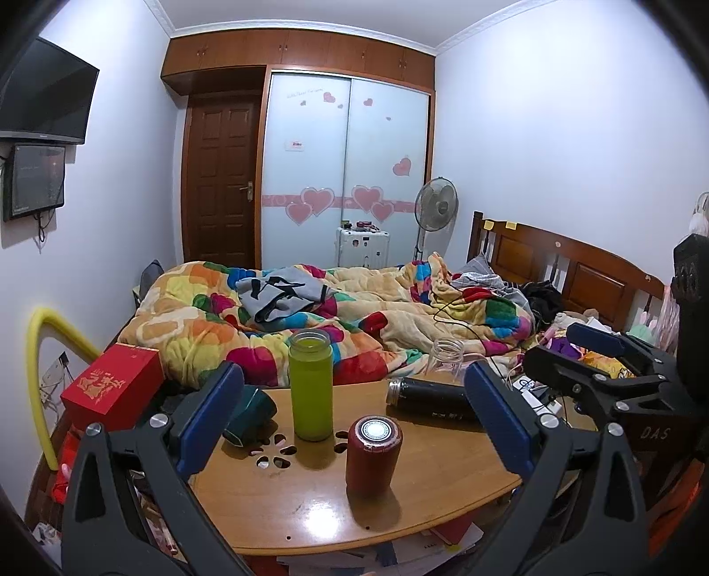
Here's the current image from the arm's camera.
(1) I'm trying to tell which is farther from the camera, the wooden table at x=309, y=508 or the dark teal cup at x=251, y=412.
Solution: I think the dark teal cup.
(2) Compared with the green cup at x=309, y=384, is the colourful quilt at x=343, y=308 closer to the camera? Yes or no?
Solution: no
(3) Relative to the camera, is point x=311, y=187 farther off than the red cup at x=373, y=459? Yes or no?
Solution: yes
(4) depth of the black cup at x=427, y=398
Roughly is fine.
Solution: The camera is 43 centimetres from the black cup at x=427, y=398.
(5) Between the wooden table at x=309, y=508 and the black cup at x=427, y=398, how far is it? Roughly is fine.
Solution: That's roughly 27 centimetres.
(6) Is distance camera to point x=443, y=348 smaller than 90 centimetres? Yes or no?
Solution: yes
